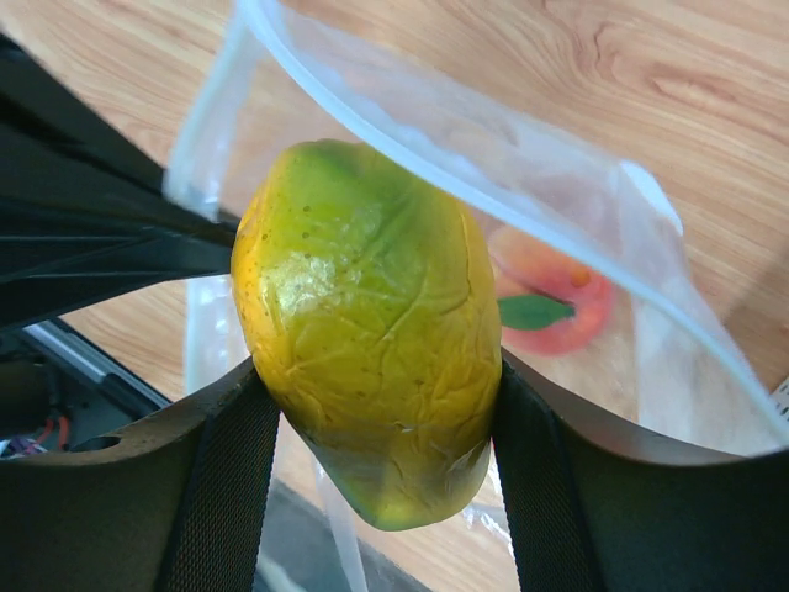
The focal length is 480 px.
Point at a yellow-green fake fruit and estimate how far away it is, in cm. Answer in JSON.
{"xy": [371, 334], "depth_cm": 9.3}
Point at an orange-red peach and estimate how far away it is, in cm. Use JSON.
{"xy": [557, 295], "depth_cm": 29.7}
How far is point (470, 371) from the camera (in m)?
0.101
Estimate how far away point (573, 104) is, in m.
0.296
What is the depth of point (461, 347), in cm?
9.8
